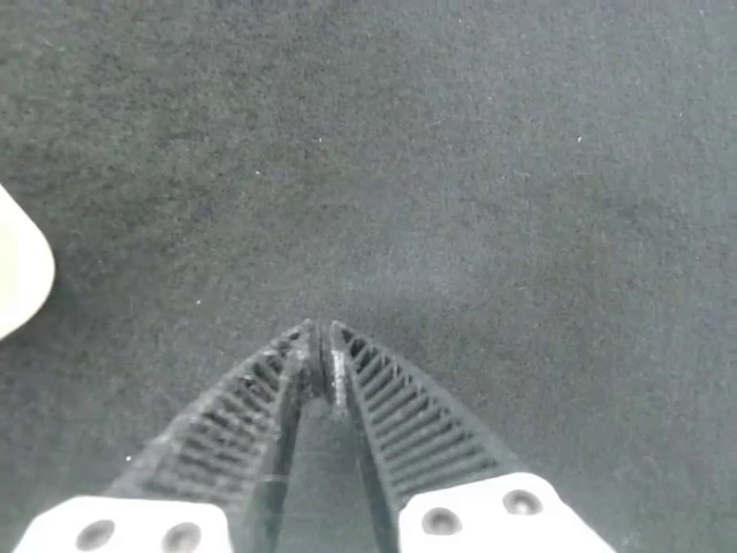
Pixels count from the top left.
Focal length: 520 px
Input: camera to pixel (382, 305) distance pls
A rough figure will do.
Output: About 16 centimetres.
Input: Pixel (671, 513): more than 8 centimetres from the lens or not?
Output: Yes.
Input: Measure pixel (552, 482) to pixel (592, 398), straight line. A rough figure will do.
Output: About 3 centimetres.
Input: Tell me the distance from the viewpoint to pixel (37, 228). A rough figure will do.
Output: About 15 centimetres.
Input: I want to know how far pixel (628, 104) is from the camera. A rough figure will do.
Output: About 20 centimetres.
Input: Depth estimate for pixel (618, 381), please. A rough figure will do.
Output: About 17 centimetres.
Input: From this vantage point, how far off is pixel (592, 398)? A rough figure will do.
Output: About 17 centimetres.
